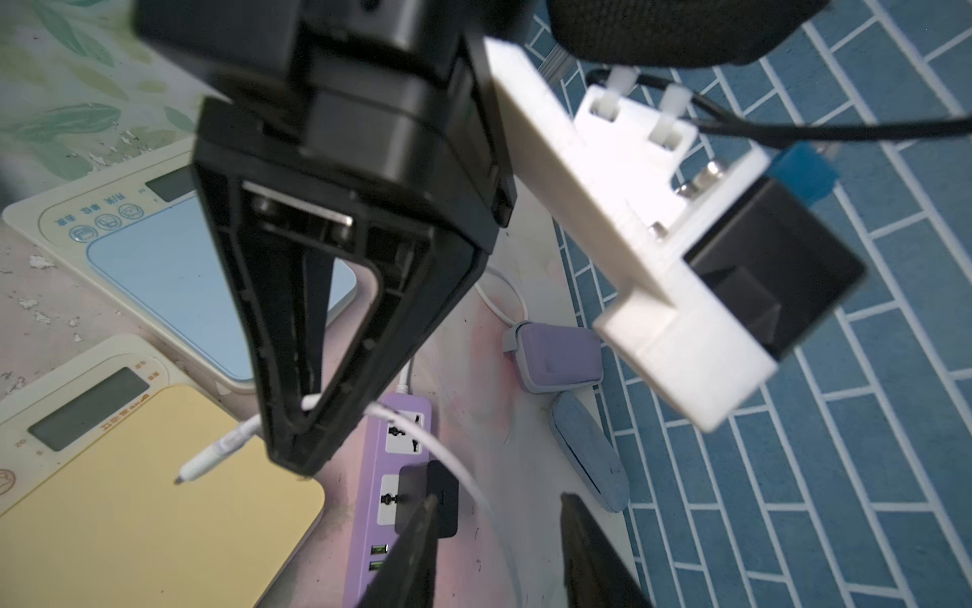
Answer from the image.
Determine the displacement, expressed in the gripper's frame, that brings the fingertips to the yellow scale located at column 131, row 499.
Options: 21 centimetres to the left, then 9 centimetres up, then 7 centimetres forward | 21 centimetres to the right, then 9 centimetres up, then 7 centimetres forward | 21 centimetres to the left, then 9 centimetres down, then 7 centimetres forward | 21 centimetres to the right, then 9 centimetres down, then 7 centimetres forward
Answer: 21 centimetres to the left, then 9 centimetres down, then 7 centimetres forward
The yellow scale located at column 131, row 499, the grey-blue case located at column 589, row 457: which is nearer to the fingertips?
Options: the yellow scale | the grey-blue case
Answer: the yellow scale
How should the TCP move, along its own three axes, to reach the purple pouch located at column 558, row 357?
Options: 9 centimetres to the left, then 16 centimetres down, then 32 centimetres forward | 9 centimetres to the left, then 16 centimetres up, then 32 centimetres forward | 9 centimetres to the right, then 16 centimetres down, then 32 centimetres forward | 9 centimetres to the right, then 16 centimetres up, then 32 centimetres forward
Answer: 9 centimetres to the right, then 16 centimetres down, then 32 centimetres forward
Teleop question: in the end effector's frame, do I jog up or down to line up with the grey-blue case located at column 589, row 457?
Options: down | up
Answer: down
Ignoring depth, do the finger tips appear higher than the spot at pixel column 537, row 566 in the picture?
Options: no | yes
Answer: yes
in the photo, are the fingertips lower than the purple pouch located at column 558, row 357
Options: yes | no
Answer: yes
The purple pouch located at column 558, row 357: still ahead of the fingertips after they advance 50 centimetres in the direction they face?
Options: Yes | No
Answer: No
